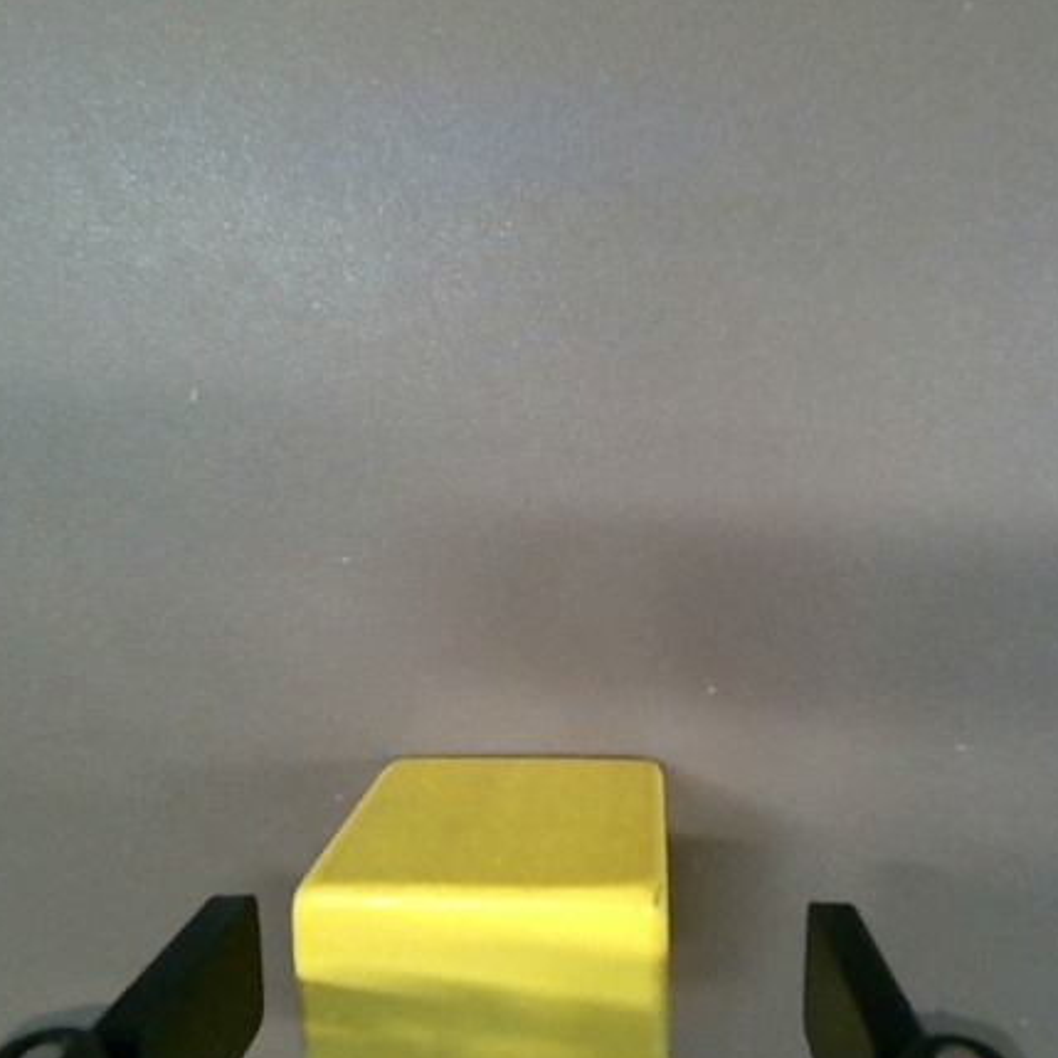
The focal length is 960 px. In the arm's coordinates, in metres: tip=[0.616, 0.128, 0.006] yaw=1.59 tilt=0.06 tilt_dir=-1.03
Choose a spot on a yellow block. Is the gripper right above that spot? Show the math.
Yellow block: pixel (482, 940)
Spot straight below the gripper: (542, 928)
Offset right in the picture ~ -0.004 m
Offset up in the picture ~ 0.019 m
Picture right, in the arm's axes = (cos(yaw), sin(yaw)) = (cos(1.59), sin(1.59)) = (-0.019, 1.000)
Picture up, in the arm's axes = (-sin(yaw), cos(yaw)) = (-1.000, -0.019)
Move = offset right * picture right + offset up * picture up = -0.004 * (-0.019, 1.000) + 0.019 * (-1.000, -0.019) = (-0.019, -0.004) m
Target = tip + move = (0.616, 0.128) + (-0.019, -0.004) = (0.597, 0.124) m
Length of the move = sqrt((-0.019)**2 + (-0.004)**2) = 0.019 m
Lined up (within 0.02 m)? 0.019 < 0.02, so yes
